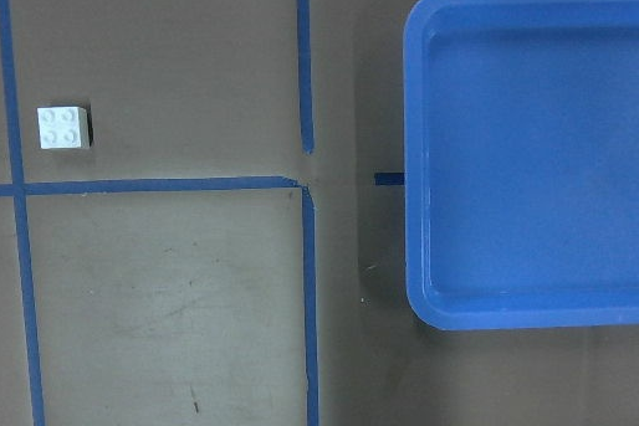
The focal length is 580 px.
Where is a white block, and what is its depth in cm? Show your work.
Pixel: (64, 123)
Opposite edges: (39, 127), (87, 127)
Size in the image = 87 - 39 = 48 px
True size ≈ 3.7 cm
Depth = focal length · true size / size in the image = 580 · 3.7 / 48 = 44.7 cm
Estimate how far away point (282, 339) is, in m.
0.499
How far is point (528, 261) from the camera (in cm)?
49.2
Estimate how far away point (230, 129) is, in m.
0.475
